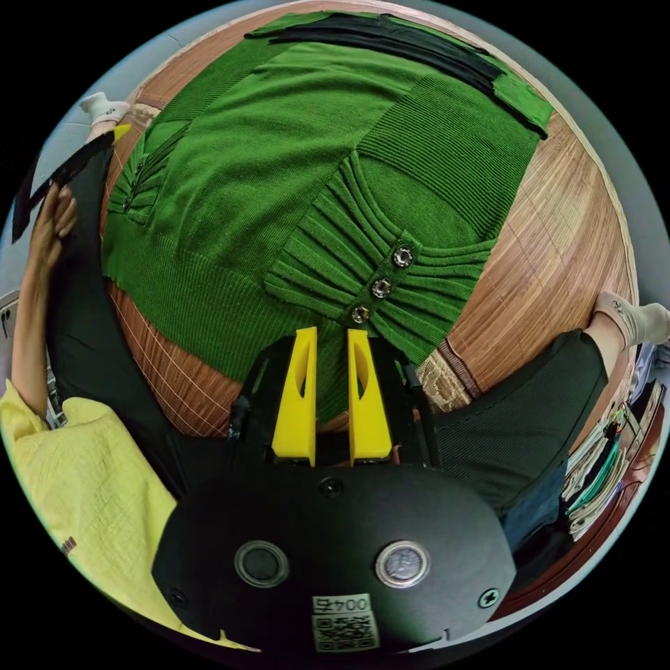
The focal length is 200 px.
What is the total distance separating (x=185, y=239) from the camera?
0.148 m

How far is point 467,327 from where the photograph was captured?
0.175m

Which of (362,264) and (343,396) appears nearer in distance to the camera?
(362,264)

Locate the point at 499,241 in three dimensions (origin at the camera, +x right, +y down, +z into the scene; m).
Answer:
(0.171, -0.103, 0.145)

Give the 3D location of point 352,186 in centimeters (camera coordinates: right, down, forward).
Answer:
(1.3, -13.0, 13.5)

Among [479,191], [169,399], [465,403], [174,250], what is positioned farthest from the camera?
[169,399]

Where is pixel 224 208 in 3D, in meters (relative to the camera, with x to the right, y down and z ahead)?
(-0.107, -0.124, 0.141)

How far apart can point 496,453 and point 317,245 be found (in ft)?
0.836

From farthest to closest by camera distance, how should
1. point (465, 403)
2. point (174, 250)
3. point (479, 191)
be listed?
1. point (465, 403)
2. point (174, 250)
3. point (479, 191)

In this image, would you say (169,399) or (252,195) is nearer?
(252,195)

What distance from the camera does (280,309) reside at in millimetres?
174

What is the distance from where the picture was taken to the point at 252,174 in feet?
0.439

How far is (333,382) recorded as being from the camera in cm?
19.3

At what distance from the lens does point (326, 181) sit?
0.137m

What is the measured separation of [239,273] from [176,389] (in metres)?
0.219

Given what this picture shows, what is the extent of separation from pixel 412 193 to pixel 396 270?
76mm

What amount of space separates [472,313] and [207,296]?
272 millimetres

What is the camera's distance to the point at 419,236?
0.149 m

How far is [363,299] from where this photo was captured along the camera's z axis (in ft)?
0.532

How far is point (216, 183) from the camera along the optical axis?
0.133 m

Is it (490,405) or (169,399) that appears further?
(169,399)

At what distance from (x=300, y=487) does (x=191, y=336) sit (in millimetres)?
221

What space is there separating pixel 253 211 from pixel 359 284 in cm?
11.7
